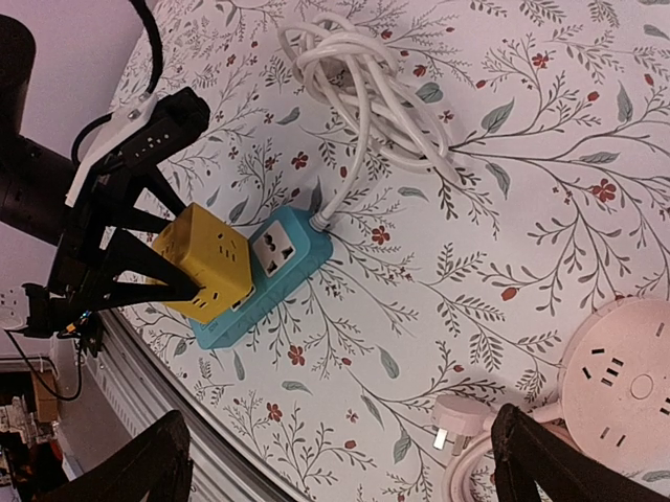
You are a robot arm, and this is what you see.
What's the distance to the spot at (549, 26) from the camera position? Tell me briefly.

Estimated at 20.3 cm.

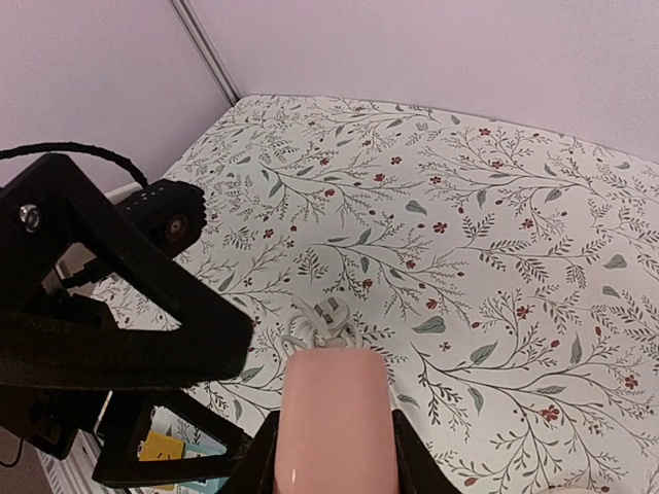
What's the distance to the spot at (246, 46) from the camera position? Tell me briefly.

Estimated at 67.3 cm.

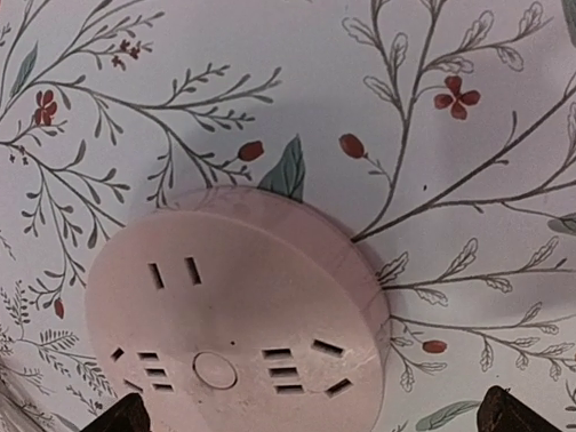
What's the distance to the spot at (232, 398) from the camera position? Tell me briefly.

Estimated at 11.0 cm.

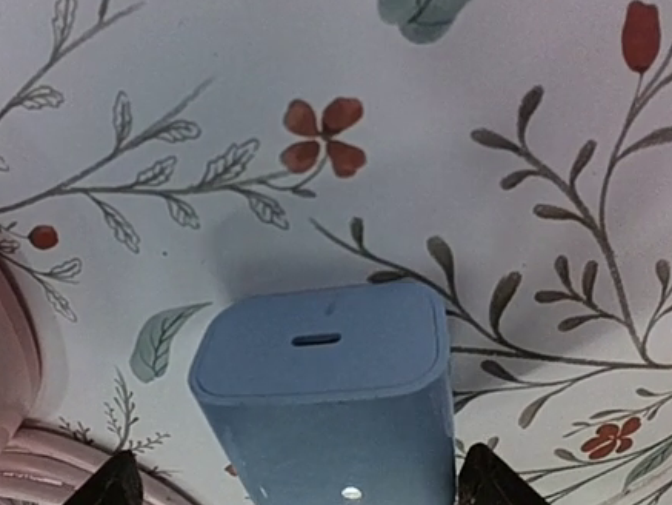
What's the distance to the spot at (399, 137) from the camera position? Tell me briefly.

Estimated at 8.1 cm.

